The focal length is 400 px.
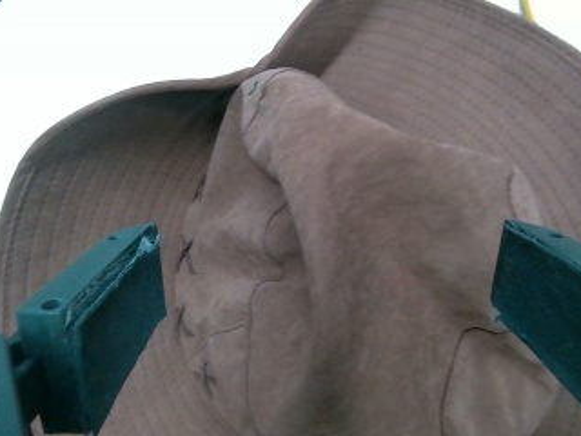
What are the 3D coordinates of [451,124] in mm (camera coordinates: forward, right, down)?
(227, 93, -54)

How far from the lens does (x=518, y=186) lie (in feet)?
0.449

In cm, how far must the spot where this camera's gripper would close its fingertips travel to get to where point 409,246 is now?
3.7

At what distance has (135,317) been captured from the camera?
83 mm

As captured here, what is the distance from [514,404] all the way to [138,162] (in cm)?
20.6

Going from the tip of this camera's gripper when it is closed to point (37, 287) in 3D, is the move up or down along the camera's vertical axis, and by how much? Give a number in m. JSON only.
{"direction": "down", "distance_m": 0.028}

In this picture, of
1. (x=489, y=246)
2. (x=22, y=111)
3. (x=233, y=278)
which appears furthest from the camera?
(x=22, y=111)

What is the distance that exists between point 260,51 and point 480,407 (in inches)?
9.34

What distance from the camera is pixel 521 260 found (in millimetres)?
87

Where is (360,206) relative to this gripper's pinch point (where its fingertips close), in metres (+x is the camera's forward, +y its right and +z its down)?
(0.013, 0.014, -0.011)

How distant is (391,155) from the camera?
0.414 feet

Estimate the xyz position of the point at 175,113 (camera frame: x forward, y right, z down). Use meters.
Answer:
(0.209, -0.061, -0.056)

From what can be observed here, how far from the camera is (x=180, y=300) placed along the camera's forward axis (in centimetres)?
21.4

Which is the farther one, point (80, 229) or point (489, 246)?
point (80, 229)

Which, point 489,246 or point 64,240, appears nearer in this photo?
point 489,246

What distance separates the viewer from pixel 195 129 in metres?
0.225

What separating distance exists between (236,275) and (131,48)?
191 mm

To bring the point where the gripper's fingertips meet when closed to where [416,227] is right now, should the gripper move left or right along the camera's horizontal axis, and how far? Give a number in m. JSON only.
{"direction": "right", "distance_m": 0.033}

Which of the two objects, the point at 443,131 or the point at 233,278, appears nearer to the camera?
the point at 233,278

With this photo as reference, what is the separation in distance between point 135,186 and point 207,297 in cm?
7.7

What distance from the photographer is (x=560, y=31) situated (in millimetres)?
252

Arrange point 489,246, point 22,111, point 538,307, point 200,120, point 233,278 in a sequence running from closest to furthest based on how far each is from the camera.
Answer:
point 538,307 → point 489,246 → point 233,278 → point 200,120 → point 22,111

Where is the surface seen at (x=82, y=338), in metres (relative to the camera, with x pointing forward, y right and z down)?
(0.064, -0.034, 0.020)

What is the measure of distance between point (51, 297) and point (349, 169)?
3.51 inches

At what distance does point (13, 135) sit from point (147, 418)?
0.207 metres

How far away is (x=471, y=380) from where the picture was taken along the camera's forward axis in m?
0.142

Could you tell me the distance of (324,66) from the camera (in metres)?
0.244
